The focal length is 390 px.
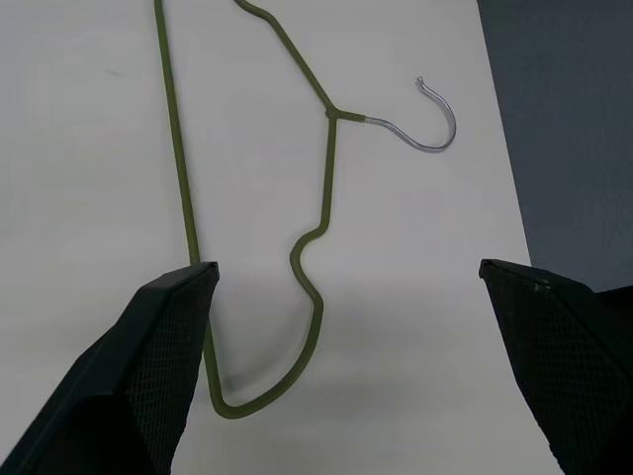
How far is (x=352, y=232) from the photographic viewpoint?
180 mm

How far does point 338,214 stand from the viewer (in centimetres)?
18.1

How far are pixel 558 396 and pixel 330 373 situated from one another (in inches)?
3.53

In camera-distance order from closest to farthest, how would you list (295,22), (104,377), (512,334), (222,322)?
(104,377) < (512,334) < (222,322) < (295,22)

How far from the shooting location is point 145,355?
0.201ft

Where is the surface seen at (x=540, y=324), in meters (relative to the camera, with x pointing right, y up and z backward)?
(0.044, -0.017, -0.076)

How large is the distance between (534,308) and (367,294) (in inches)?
3.70

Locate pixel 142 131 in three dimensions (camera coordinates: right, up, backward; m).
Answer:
(-0.069, 0.043, -0.158)

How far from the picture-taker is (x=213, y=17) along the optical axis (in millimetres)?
194

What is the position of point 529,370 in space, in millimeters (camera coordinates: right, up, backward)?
(44, -28, -80)

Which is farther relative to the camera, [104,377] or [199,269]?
[199,269]

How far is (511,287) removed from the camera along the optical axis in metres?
0.086

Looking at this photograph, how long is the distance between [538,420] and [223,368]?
0.320ft

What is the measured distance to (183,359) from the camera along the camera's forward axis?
7.7 centimetres

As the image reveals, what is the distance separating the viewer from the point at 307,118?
0.194 meters

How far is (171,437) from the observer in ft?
0.232

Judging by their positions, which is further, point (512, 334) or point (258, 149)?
point (258, 149)

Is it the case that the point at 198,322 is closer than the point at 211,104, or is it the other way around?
the point at 198,322

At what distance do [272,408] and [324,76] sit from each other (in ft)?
0.536

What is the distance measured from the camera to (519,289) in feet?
0.270

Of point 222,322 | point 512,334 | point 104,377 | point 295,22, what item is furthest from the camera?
point 295,22

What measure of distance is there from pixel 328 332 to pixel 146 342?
102 millimetres
